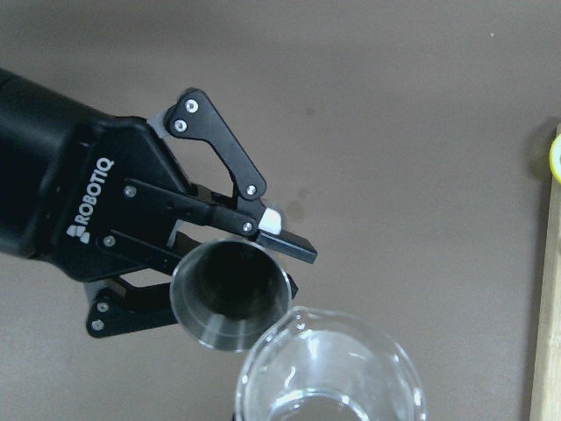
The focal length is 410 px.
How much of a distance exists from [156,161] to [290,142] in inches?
8.82

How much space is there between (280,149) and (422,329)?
207mm

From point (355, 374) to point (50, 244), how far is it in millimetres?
132

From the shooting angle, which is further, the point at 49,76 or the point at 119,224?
the point at 49,76

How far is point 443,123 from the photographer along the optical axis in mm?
371

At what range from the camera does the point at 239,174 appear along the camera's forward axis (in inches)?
7.12

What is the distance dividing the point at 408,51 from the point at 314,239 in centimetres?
19.6

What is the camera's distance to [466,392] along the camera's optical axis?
0.35 m

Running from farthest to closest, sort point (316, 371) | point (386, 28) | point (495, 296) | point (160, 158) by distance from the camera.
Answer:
point (386, 28)
point (495, 296)
point (160, 158)
point (316, 371)

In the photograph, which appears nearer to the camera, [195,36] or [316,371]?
[316,371]

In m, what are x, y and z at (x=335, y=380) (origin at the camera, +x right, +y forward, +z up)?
(0.019, 0.145, -0.061)

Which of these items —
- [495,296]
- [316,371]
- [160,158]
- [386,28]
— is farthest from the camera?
[386,28]

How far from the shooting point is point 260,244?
0.20 metres

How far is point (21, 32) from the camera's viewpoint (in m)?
0.41

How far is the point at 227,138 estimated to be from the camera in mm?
174

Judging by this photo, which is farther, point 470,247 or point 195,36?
point 195,36

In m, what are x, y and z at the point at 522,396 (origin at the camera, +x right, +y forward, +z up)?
(0.209, 0.349, -0.163)

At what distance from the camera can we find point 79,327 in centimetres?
38.5

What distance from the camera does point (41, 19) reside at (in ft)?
1.34

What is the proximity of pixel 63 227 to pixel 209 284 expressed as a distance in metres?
0.07

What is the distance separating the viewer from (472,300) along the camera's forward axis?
35.8cm

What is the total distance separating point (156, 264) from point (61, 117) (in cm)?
6.9

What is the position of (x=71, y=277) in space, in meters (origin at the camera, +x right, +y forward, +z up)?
(-0.091, 0.176, -0.030)
